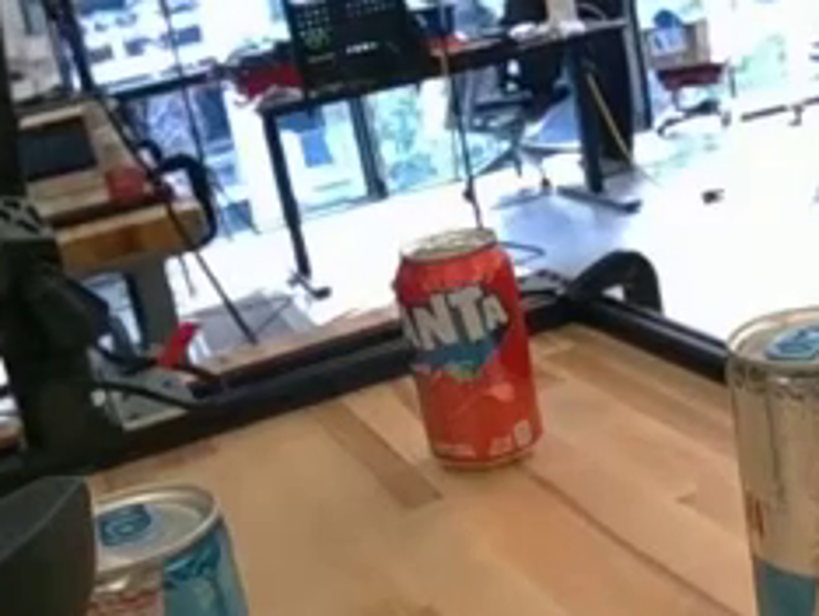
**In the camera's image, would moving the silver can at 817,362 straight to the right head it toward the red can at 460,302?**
no

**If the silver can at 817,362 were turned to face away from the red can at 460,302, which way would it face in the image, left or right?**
right

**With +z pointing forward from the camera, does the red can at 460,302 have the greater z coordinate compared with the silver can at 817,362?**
yes

